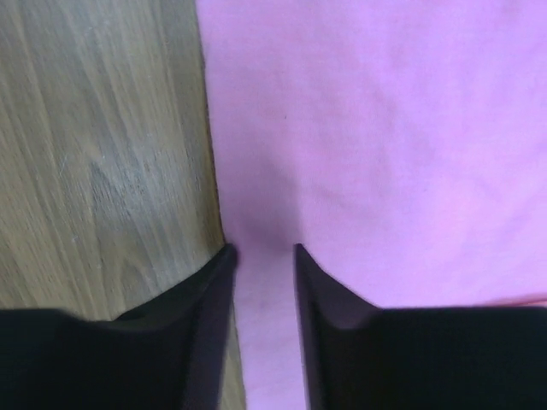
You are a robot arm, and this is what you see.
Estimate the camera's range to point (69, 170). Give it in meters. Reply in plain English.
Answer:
The distance from the camera to point (69, 170) is 0.132 meters.
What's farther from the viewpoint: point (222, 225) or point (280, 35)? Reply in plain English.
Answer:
Of point (222, 225) and point (280, 35), the camera is farther from point (222, 225).
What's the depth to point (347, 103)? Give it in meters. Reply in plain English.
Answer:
The scene depth at point (347, 103) is 0.133 meters.
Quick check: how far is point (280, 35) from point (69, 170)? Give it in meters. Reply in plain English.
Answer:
A string stretched from point (280, 35) to point (69, 170) would measure 0.096 meters.
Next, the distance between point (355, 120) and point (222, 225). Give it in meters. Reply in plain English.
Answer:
As the crow flies, point (355, 120) to point (222, 225) is 0.072 meters.
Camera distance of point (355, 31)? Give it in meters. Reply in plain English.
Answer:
From the viewpoint of this photo, point (355, 31) is 0.123 meters away.
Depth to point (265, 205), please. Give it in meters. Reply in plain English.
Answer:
The distance from the camera to point (265, 205) is 0.147 meters.
